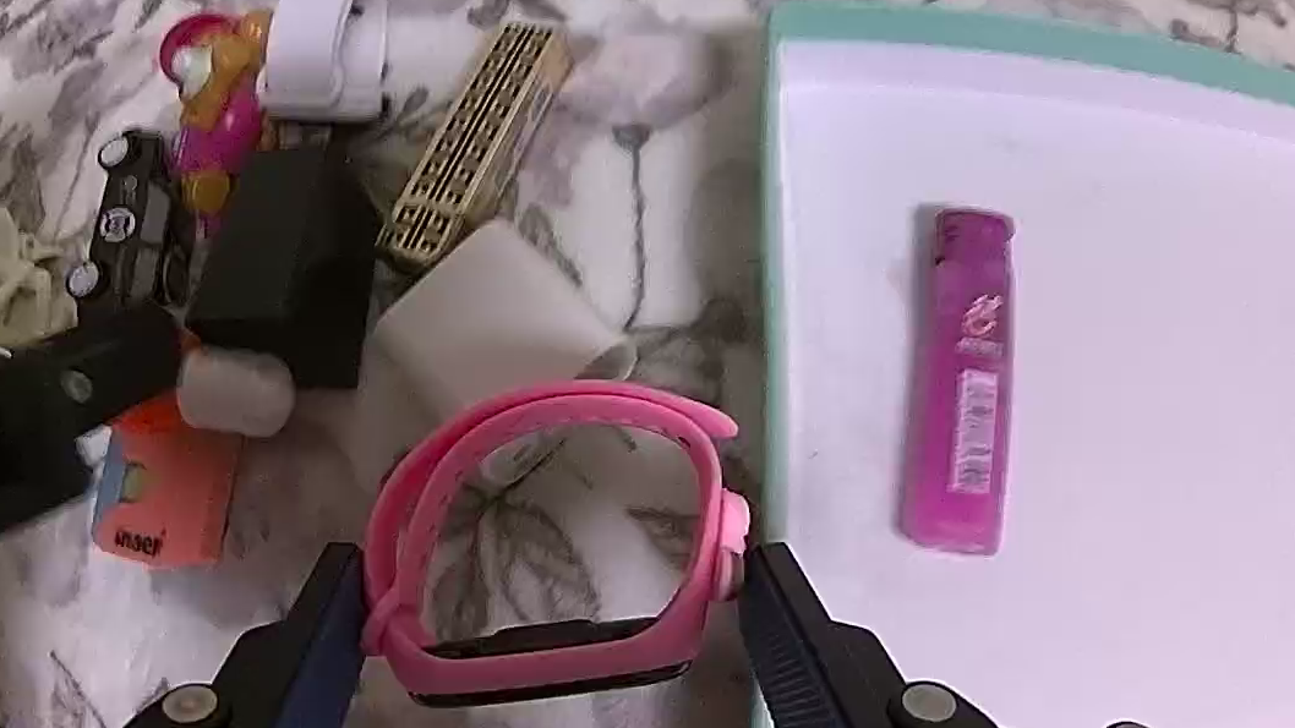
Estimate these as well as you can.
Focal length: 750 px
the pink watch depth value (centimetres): 10.4
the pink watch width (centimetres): 6.1
